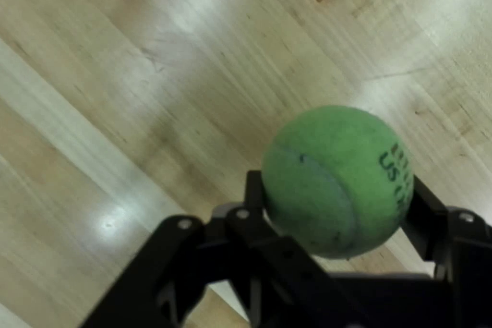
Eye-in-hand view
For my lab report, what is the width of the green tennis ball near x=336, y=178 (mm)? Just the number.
57
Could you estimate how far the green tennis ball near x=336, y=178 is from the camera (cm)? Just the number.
12.1
